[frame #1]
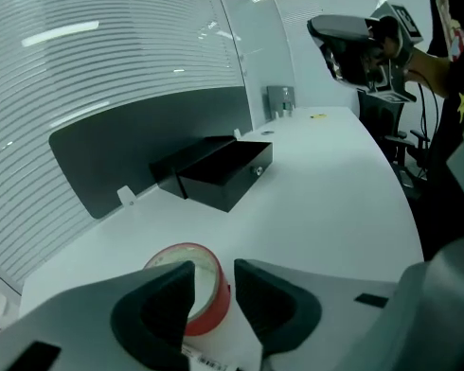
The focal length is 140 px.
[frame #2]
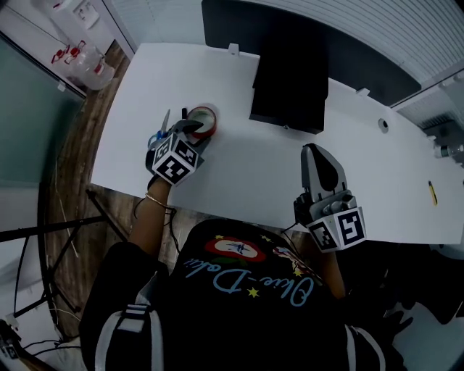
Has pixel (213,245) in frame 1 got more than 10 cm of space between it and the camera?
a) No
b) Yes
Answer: b)
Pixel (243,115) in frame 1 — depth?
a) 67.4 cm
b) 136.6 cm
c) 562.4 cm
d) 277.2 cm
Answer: a)
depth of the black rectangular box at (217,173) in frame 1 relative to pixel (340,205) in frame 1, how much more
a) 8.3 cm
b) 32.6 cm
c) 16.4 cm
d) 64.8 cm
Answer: c)
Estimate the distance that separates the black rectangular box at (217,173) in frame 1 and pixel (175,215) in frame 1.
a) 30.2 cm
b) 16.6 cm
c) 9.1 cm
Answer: b)
